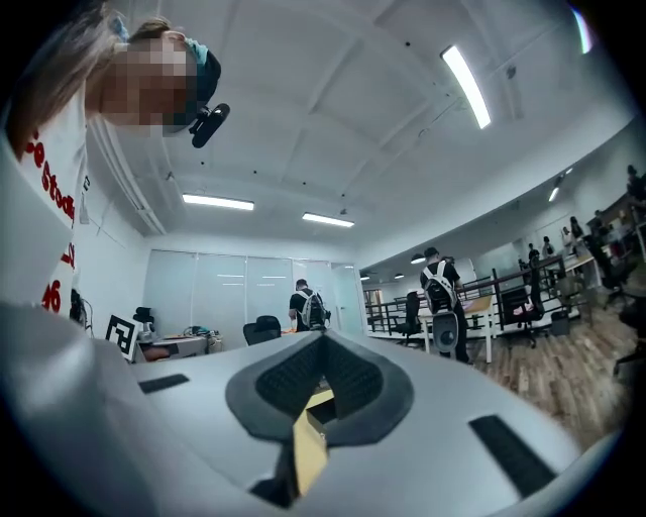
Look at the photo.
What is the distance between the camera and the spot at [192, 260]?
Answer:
2.57 metres
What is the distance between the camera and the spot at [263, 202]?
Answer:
3.30 metres
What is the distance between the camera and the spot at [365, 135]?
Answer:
2.14 metres
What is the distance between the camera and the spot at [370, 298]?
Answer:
5.89 metres
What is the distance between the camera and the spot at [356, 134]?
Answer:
2.12 metres
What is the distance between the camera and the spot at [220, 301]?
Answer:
2.59 metres
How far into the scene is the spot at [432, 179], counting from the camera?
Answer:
2.65 metres
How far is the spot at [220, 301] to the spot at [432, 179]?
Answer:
5.03 metres
